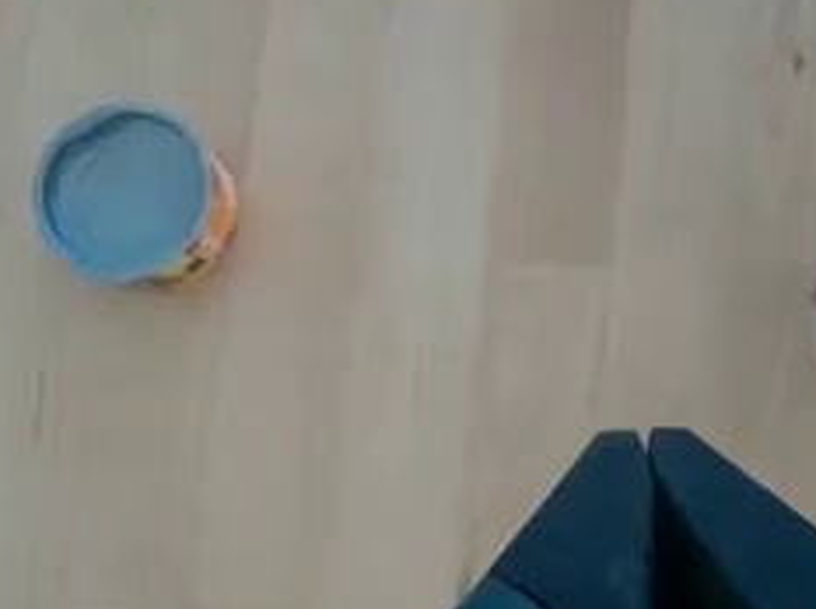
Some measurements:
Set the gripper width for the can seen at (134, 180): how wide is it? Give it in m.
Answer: 0.070 m
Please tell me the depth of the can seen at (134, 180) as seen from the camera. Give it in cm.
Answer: 40.4 cm
